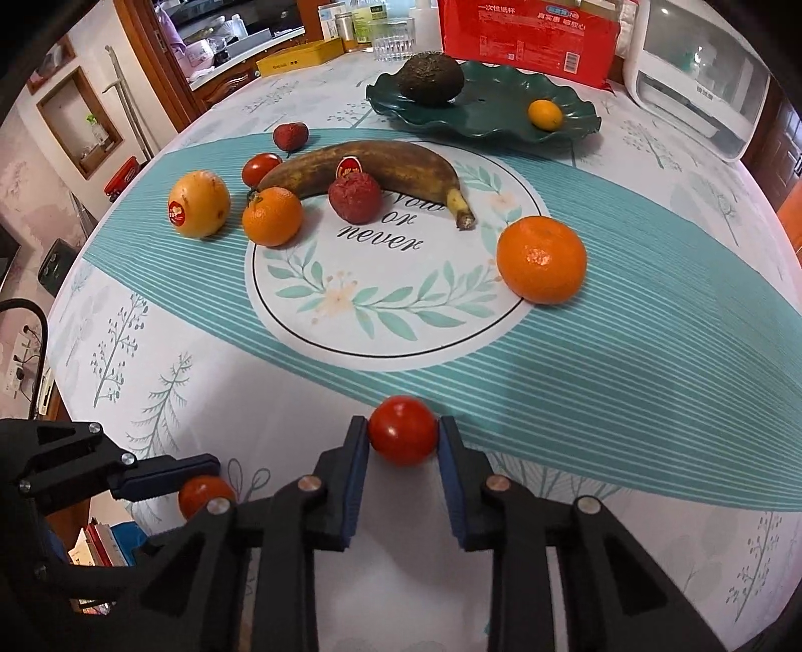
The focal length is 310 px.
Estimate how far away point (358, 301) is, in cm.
16.1
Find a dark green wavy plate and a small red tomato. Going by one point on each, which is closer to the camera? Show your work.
Dark green wavy plate: at (491, 105), depth ≈ 23.7 cm
Small red tomato: at (402, 429), depth ≈ 11.0 cm
Compare the depths: 11.0 < 23.7
Answer: small red tomato
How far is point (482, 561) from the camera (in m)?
0.105
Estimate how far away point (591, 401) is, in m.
0.127
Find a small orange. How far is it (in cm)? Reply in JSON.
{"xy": [274, 213], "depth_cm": 16.1}
